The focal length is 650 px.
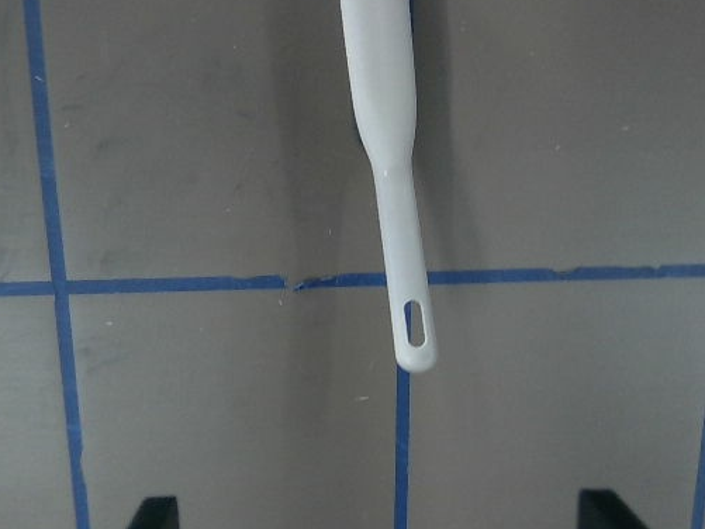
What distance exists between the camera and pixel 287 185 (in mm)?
443

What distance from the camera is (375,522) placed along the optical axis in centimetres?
50.1

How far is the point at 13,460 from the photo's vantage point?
464mm

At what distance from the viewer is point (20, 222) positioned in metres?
0.431

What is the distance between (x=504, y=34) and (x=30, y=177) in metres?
0.329

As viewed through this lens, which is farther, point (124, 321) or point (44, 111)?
point (124, 321)

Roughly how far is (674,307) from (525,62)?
213mm

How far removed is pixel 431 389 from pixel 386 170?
179mm

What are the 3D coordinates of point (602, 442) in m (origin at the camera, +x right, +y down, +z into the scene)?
(0.193, 0.137, 0.506)

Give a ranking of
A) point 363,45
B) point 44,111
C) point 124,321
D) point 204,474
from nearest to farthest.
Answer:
point 363,45 → point 44,111 → point 124,321 → point 204,474

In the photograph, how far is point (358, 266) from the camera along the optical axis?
459 millimetres

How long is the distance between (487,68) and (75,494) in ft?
1.390

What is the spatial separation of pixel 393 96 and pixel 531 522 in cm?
34.9

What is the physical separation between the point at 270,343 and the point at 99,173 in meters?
0.165

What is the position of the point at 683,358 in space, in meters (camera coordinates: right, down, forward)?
(0.249, 0.071, 0.498)

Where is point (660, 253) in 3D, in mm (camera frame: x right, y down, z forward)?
(223, -8, 479)

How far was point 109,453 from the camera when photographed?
47.0cm

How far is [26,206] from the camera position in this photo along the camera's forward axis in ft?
1.408

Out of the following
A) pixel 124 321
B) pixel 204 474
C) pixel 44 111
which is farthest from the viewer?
pixel 204 474

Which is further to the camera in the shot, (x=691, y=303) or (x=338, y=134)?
(x=691, y=303)

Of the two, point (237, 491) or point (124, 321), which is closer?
point (124, 321)

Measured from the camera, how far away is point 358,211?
0.451 meters

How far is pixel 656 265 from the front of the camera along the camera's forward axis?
1.576 ft
